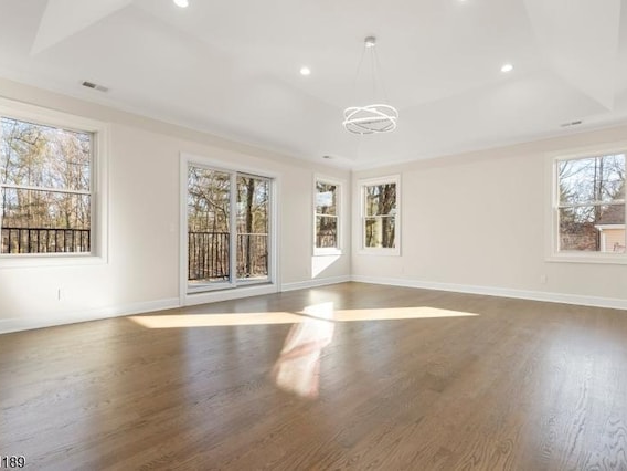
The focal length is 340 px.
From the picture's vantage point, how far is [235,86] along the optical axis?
4769 millimetres

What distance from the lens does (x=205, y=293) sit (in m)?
5.59

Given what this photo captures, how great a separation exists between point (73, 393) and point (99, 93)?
3.60 meters

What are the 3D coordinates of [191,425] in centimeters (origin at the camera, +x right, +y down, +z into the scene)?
(-67, 104, 190)

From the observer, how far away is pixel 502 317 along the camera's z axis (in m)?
4.43

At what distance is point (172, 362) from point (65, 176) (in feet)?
9.67

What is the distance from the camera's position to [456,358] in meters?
2.95

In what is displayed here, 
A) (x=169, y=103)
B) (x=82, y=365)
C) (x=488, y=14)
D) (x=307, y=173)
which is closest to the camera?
(x=82, y=365)

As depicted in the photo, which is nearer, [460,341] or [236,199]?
[460,341]

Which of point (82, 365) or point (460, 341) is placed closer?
point (82, 365)

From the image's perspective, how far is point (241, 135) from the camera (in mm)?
5897

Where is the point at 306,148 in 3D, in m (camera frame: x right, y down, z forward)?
(-0.14, -1.71, 6.75)

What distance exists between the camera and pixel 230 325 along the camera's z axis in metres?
4.10

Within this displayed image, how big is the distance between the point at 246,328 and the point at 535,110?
5178mm

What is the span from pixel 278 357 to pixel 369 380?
86 cm

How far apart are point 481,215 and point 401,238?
1.73 m

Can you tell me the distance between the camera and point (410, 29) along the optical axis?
3666mm

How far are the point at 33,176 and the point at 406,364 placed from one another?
4.55 m

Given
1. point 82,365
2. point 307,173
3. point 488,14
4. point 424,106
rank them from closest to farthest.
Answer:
point 82,365 → point 488,14 → point 424,106 → point 307,173

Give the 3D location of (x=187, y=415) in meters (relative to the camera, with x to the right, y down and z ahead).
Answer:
(-0.74, 1.05, 2.01)

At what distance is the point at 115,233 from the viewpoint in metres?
4.59

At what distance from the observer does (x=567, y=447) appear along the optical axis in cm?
167

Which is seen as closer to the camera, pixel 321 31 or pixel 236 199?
pixel 321 31
